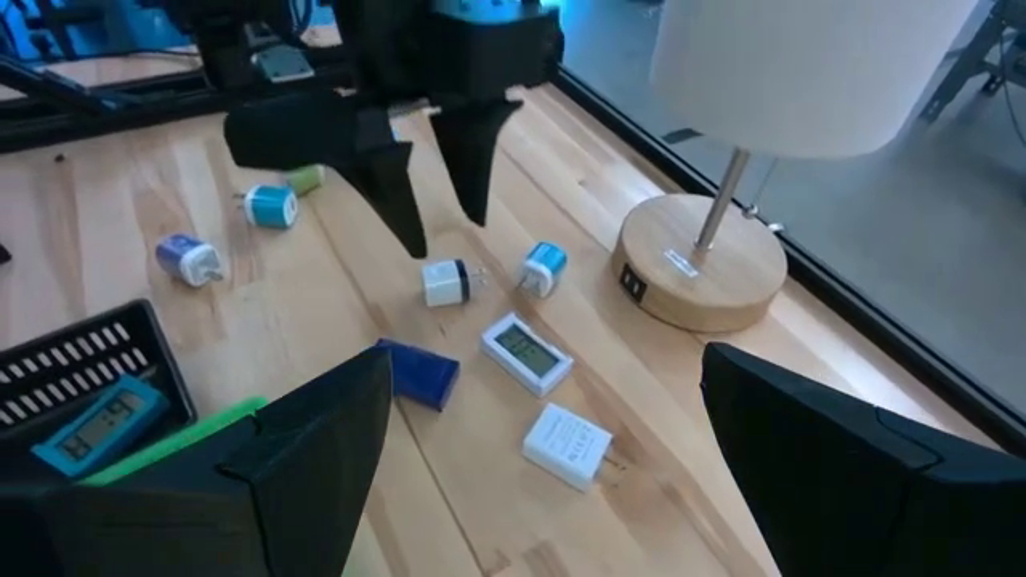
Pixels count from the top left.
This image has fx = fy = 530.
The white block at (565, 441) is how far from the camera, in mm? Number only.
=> 325
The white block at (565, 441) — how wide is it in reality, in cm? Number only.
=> 5
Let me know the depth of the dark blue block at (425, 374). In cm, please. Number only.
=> 36
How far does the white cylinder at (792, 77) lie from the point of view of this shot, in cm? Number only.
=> 26
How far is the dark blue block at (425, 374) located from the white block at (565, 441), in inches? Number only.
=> 4
